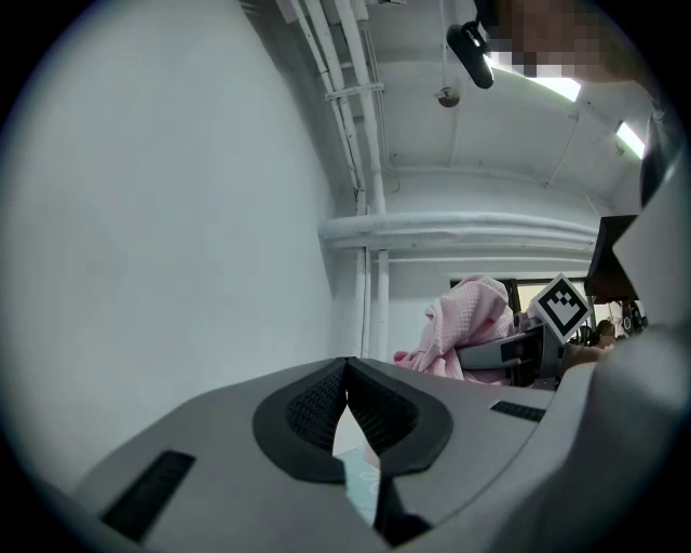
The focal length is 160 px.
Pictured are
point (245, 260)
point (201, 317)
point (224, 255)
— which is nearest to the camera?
point (201, 317)

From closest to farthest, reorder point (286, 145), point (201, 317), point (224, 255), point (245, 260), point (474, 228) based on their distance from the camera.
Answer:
point (201, 317)
point (224, 255)
point (245, 260)
point (286, 145)
point (474, 228)

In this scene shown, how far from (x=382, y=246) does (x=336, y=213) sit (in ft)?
2.293

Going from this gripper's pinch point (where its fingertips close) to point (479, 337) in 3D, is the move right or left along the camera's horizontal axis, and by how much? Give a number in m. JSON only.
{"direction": "right", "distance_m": 0.151}

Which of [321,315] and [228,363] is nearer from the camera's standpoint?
[228,363]

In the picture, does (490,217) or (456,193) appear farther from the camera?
(456,193)

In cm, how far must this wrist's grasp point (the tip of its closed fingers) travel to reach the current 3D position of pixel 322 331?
125.8

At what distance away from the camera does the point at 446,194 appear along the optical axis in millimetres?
1526

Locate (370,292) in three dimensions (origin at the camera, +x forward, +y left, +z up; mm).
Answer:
(1373, -217, -122)

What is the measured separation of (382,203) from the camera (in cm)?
123.2

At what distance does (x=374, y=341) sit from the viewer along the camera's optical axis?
47.98 inches

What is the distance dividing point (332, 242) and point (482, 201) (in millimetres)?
1740

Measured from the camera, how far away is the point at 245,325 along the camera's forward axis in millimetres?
602

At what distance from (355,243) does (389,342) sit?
89.8 cm

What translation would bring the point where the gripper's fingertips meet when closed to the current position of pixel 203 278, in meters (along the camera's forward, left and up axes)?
(0.328, 0.476, 0.053)

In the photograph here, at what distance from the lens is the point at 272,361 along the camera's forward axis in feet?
2.386

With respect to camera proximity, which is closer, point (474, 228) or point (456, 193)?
point (474, 228)

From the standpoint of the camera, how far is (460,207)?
4.718 feet

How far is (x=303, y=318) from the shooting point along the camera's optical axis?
3.433 ft

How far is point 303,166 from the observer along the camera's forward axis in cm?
105.0

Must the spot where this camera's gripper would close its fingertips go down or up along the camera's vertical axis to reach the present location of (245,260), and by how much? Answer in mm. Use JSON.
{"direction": "up", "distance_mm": 125}

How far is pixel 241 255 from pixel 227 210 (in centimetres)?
18.8

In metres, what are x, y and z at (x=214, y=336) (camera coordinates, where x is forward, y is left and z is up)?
(0.459, 0.456, -0.204)

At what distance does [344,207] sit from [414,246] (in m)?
0.877

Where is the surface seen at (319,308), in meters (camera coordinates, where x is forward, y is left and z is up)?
(1.262, 0.208, -0.241)

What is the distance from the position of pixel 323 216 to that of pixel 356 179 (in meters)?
0.589

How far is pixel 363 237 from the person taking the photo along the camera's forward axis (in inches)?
52.20
